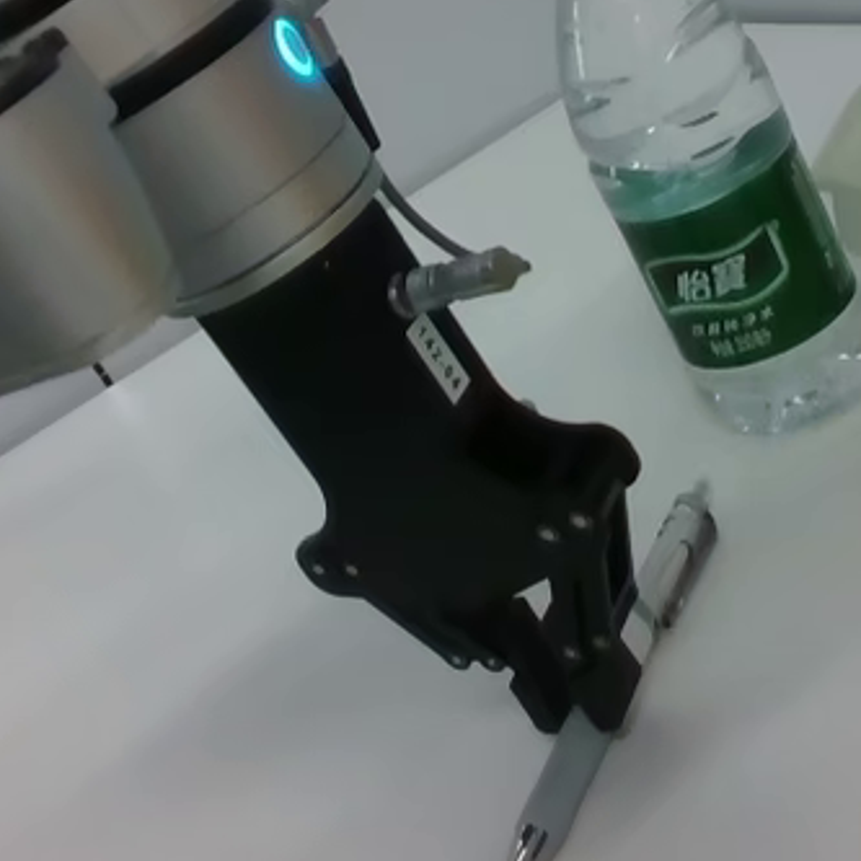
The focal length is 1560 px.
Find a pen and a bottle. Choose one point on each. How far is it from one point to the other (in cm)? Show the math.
Pen: at (678, 552), depth ≈ 44.1 cm
Bottle: at (668, 91), depth ≈ 44.1 cm
Offset in the image plane ≈ 13.0 cm
Depth offset = 44.1 - 44.1 = 0.0 cm
Distance = sqrt(offset in the image plane^2 + depth offset^2) = sqrt(13.0^2 + 0.0^2) = 13.0 cm
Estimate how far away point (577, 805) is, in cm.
37.9
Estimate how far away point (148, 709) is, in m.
0.518
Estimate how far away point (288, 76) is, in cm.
31.2
